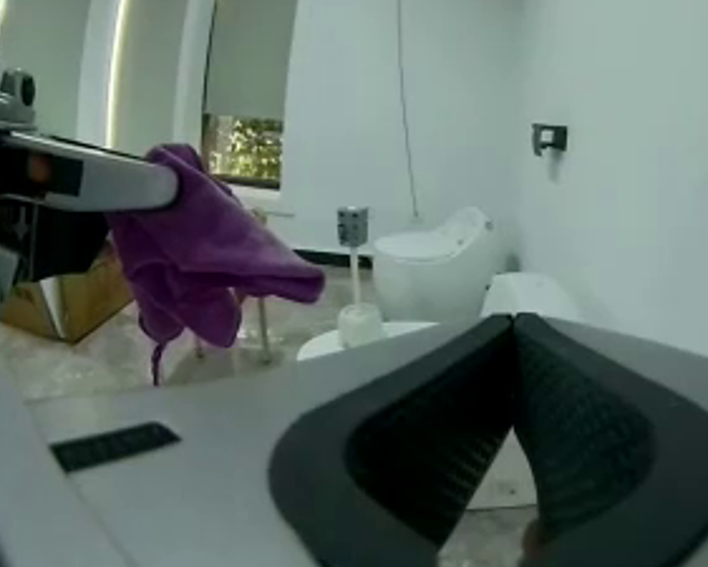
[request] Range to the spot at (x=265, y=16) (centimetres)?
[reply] 245.1 cm
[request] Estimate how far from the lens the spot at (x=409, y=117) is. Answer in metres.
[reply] 2.368 m
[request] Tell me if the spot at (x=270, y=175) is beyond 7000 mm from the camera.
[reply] No
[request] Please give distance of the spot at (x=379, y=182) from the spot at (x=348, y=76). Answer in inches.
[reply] 29.4 in
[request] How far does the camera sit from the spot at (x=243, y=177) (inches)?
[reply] 116.7 in
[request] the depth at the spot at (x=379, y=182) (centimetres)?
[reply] 258.9 cm
